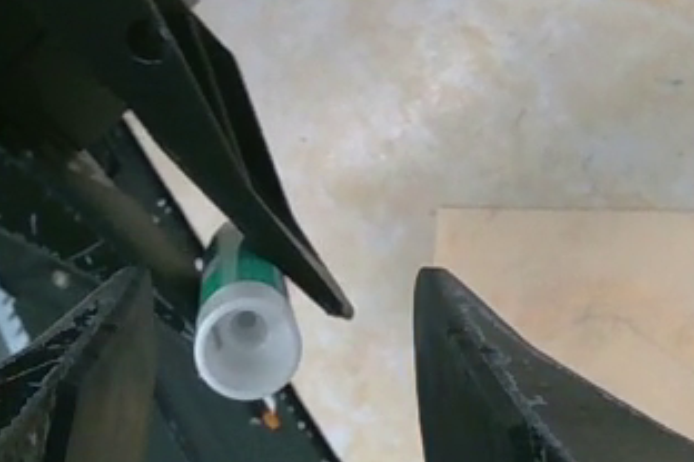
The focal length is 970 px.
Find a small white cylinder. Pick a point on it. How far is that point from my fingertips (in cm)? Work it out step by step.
Where the fingertips would meet: pixel (284, 288), depth ≈ 14.9 cm
Small white cylinder: pixel (248, 349), depth ≈ 17.8 cm
Forward = object depth - fingertip depth = 17.8 - 14.9 = 2.9 cm
Right of the fingertips ≈ -0.7 cm
Down from the fingertips ≈ 1.6 cm
Total distance = sqrt(forward^2 + right^2 + down^2) = sqrt(2.9^2 + (-0.7)^2 + 1.6^2) = 3.4 cm
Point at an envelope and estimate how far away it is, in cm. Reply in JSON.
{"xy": [659, 298], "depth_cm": 41.1}
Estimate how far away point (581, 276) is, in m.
0.428
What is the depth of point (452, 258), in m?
0.456
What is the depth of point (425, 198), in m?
0.470
